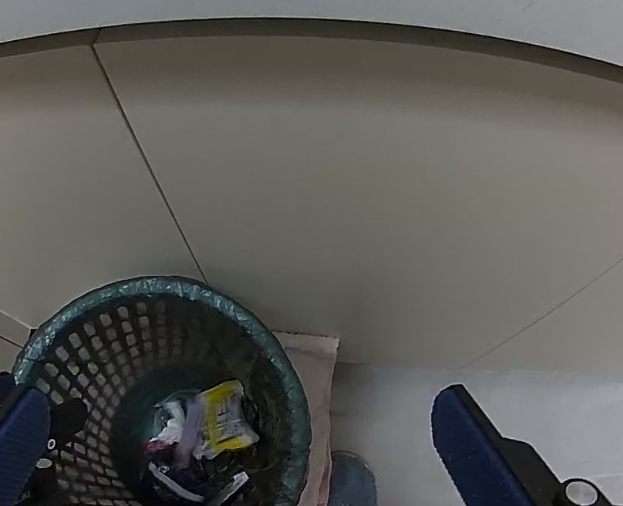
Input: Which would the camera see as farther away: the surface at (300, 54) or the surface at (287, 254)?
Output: the surface at (287, 254)
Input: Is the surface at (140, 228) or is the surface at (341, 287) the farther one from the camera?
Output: the surface at (341, 287)
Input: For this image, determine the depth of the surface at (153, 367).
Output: approximately 558 mm
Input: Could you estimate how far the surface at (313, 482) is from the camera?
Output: approximately 581 mm
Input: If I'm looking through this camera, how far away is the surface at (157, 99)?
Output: approximately 231 mm
